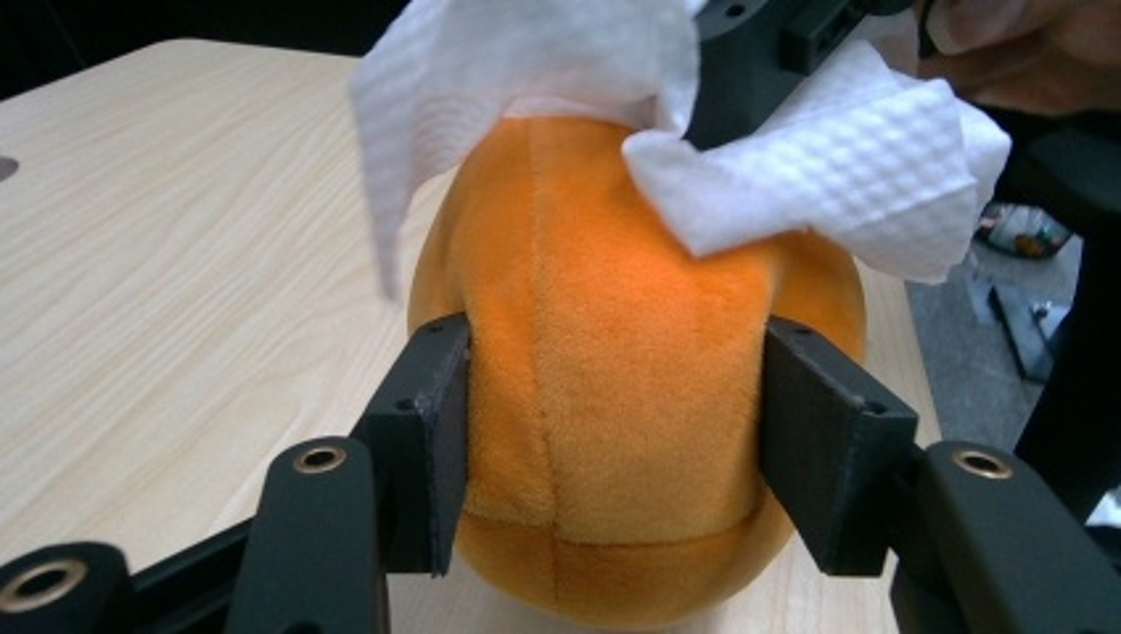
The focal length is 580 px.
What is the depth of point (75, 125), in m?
0.384
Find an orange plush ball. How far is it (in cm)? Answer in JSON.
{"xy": [625, 521], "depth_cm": 8.5}
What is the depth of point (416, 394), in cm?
7.2
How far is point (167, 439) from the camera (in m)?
0.202
